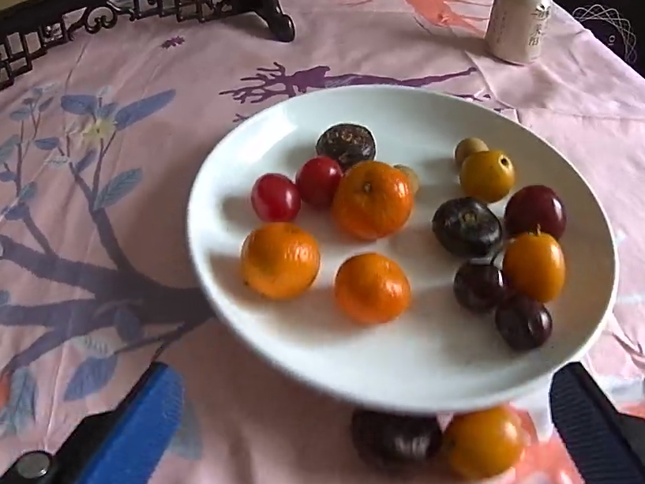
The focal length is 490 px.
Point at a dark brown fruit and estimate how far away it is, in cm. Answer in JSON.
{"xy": [466, 230], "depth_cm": 27.4}
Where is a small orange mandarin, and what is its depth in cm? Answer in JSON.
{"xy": [278, 254], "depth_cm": 23.2}
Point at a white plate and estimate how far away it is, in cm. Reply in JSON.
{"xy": [440, 358], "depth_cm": 23.9}
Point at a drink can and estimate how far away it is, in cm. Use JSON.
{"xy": [523, 1], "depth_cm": 44.2}
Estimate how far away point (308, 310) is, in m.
0.251
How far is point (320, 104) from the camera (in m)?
0.345
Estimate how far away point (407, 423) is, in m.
0.202
